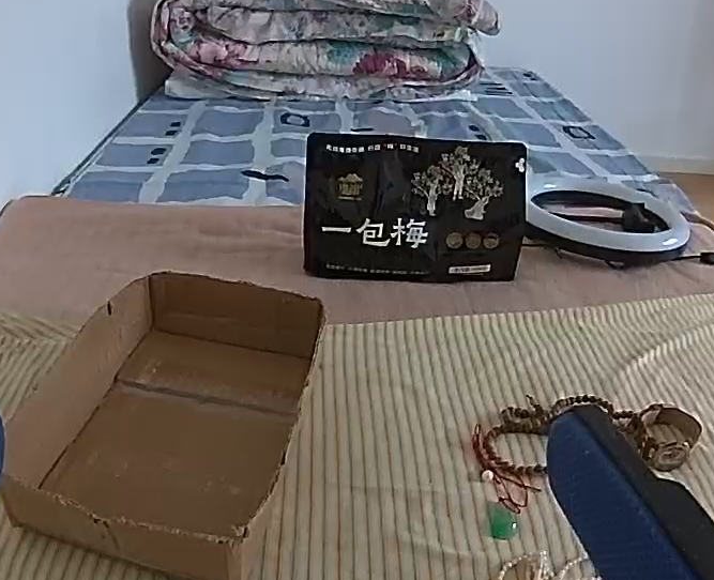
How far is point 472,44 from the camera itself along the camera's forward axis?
1.36 metres

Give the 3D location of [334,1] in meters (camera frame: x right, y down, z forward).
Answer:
(-0.036, -0.592, 1.272)

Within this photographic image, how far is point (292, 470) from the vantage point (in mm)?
464

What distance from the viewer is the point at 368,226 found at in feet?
2.25

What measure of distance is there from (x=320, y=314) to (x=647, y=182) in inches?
30.28

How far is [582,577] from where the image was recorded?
0.39 metres

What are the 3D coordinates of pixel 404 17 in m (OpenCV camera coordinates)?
(0.110, -0.568, 1.309)

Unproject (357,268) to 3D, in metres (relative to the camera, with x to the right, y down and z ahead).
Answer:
(0.000, -0.023, 0.699)

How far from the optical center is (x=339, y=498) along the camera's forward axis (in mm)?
444

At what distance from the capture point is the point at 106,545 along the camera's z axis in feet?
1.16

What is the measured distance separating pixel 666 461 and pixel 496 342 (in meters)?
0.20

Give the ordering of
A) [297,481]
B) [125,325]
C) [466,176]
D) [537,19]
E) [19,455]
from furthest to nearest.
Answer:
[537,19]
[466,176]
[125,325]
[297,481]
[19,455]

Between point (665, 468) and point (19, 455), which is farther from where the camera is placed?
point (665, 468)

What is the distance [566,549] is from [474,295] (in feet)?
1.09

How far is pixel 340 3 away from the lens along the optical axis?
1272 mm

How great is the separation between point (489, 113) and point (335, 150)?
803 millimetres

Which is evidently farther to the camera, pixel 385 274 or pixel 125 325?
pixel 385 274

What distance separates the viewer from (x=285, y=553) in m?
0.40

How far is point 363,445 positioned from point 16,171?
24.08 inches

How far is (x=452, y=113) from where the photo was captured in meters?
1.35

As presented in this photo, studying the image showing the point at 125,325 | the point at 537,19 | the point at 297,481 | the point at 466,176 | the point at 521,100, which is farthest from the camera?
the point at 537,19

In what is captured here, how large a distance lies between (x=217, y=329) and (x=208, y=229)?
9.42 inches

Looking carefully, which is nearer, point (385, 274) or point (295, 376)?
point (295, 376)
